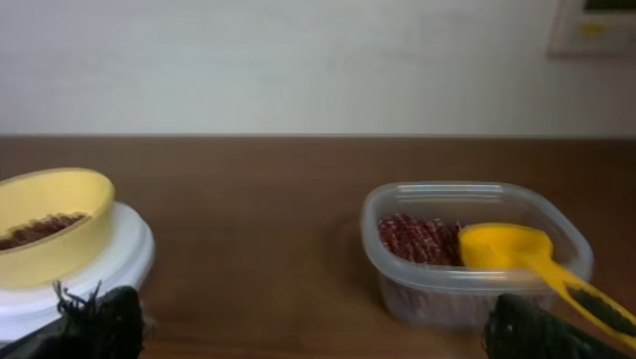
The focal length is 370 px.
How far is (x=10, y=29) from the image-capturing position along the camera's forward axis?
1.824ft

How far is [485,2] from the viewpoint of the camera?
520 mm

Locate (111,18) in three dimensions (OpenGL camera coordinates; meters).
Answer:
(-0.311, 0.242, -0.544)

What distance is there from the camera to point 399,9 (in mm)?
528

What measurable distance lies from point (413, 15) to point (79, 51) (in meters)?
0.519

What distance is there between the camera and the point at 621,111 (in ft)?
1.952

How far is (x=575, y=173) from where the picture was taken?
0.510 m

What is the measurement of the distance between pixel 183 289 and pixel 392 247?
18.9 cm

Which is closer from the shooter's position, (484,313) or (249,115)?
(484,313)

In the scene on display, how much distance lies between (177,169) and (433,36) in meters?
0.427

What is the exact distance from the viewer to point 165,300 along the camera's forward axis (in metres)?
0.319

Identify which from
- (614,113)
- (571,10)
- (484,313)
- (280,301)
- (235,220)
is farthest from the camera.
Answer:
(614,113)

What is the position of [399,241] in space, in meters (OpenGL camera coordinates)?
(0.069, -0.052, -0.310)

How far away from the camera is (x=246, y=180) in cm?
49.9

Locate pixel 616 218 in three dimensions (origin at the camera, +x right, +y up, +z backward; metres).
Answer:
(0.345, -0.045, -0.419)

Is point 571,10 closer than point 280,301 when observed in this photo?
No

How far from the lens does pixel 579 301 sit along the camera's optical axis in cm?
20.2

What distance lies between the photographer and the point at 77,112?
62.1cm

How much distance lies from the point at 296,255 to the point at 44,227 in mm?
232

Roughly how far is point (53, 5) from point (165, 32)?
165 millimetres

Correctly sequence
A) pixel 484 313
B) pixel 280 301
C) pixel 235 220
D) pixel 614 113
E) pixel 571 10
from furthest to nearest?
pixel 614 113 → pixel 571 10 → pixel 235 220 → pixel 280 301 → pixel 484 313

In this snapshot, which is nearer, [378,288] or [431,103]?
[378,288]

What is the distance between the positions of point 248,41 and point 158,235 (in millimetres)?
322
